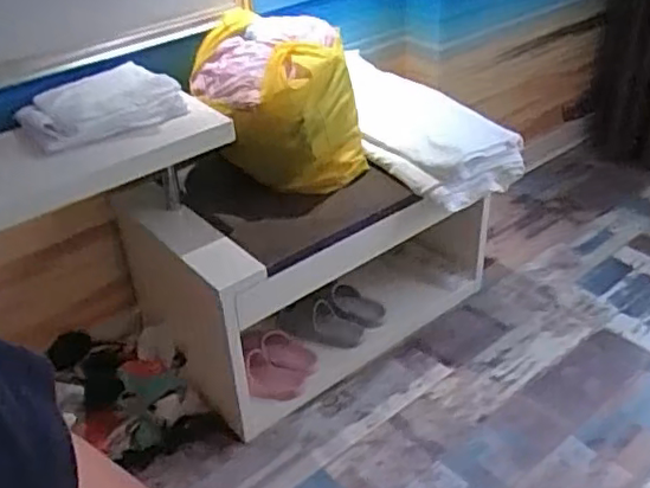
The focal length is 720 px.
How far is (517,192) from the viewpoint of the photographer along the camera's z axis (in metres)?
2.177

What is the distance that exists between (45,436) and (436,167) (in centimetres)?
129.3

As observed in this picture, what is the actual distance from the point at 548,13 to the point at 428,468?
1423 mm

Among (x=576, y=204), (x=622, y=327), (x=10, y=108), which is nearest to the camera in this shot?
(x=10, y=108)

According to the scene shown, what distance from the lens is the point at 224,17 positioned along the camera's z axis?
4.483 feet

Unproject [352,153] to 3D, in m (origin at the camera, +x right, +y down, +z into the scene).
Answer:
(0.059, -0.195, 1.539)

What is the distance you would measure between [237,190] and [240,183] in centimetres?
2.8

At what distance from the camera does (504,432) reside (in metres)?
1.574

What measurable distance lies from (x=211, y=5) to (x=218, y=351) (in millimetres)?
698

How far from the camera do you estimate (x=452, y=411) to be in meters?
1.602

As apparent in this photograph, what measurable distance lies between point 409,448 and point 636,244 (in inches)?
39.26

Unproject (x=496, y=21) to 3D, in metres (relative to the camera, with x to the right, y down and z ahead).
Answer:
(0.484, -0.626, 1.997)

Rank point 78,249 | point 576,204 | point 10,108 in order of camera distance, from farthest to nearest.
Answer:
point 576,204 → point 78,249 → point 10,108

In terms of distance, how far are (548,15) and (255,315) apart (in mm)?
1393

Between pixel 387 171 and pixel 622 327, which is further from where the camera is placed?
pixel 622 327

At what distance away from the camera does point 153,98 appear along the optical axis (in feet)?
4.356

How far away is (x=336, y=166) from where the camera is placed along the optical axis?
1522 mm

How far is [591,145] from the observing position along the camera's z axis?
7.767 ft

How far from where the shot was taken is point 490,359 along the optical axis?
1744 mm

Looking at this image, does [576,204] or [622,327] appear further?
[576,204]

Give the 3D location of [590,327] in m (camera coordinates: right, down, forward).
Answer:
(0.689, 0.217, 1.830)

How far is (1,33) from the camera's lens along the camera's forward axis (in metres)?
1.211

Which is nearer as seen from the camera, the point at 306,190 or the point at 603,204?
the point at 306,190
